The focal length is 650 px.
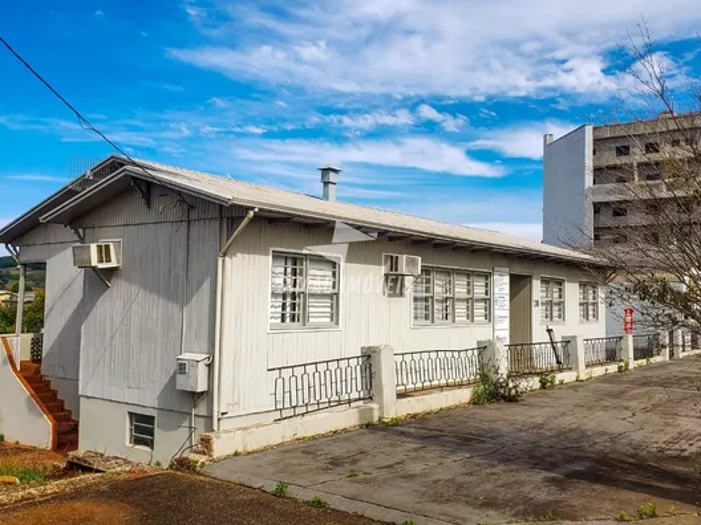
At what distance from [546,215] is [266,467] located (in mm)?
49384

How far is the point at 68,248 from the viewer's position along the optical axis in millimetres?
13888

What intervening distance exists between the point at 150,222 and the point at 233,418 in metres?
3.34

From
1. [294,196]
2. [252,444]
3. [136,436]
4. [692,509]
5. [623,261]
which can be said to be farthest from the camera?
[294,196]

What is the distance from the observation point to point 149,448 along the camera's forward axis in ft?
31.8

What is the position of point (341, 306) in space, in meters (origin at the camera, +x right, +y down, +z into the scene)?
(-0.14, 0.73, 10.74)

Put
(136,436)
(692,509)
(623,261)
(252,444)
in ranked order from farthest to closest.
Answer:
(136,436), (252,444), (623,261), (692,509)

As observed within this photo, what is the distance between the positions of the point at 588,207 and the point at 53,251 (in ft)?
126

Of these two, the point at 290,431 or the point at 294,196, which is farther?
the point at 294,196

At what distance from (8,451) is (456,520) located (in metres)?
9.93

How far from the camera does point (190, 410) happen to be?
8.97 metres

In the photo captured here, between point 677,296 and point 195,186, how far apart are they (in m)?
5.89

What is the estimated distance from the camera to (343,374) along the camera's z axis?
10.6 meters

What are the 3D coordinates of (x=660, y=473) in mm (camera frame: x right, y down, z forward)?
(3408, 2328, 7212)

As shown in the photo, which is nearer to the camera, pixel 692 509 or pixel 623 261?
pixel 692 509

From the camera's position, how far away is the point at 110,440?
10289mm

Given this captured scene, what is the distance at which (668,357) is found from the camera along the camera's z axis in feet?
71.3

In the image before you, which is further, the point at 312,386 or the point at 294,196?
the point at 294,196

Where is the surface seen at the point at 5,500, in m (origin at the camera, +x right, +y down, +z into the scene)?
(-3.44, 2.38, 6.49)

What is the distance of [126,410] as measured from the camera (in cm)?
1003

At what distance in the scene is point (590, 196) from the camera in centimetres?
4423

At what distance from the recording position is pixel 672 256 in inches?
250

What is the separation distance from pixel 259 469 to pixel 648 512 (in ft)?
13.2
